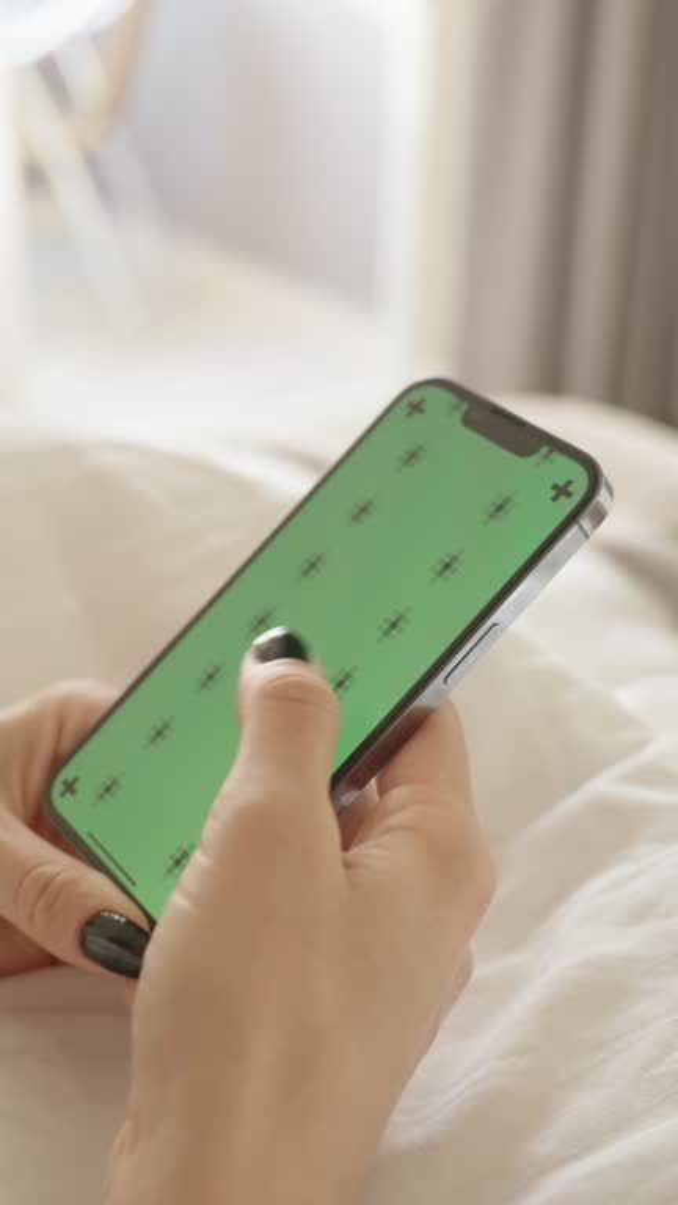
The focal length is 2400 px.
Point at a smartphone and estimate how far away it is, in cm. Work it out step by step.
Location: (357, 611)
Edge pixels: (79, 846), (554, 436)
Apparent span = √((554 − 79)² + (846 − 436)²) = 627 px
Actual span ≈ 13.0 cm
Depth = focal length × actual span / apparent span = 2400 × 13.0 / 627 = 49.8 cm
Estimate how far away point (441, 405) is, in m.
0.515
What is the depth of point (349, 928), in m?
0.412
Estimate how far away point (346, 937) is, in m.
0.411
